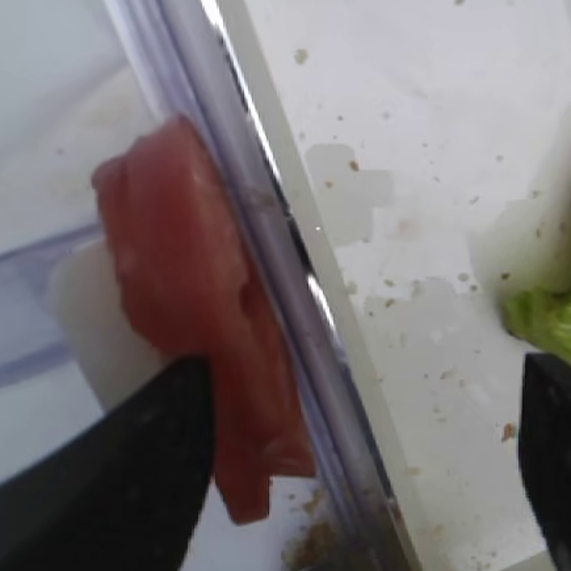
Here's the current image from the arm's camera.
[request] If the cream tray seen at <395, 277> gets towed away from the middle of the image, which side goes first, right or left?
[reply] Right
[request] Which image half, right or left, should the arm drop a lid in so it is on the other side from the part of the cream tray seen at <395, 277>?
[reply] Left
